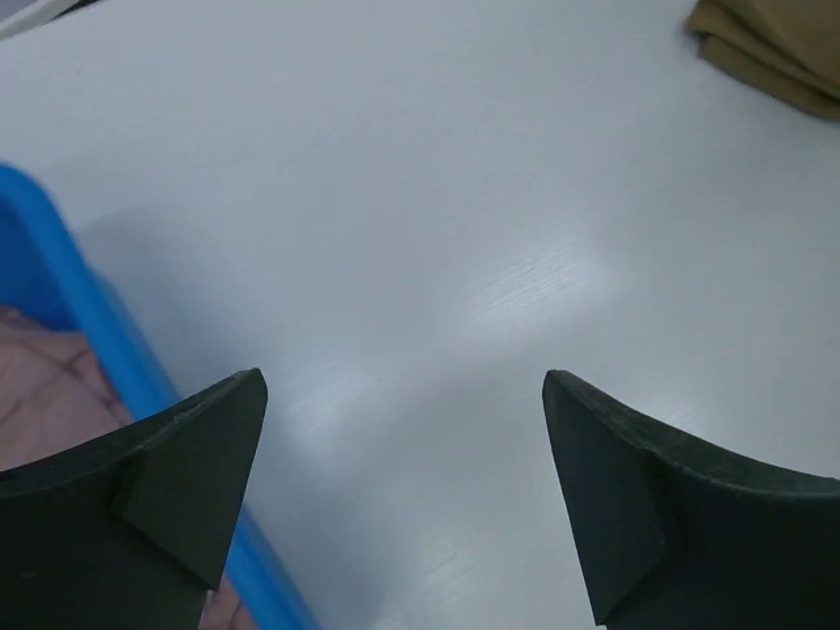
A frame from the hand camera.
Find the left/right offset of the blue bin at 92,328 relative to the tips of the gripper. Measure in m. 0.162 m to the left to line up with the blue bin at 92,328.
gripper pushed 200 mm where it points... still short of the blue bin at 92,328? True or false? false
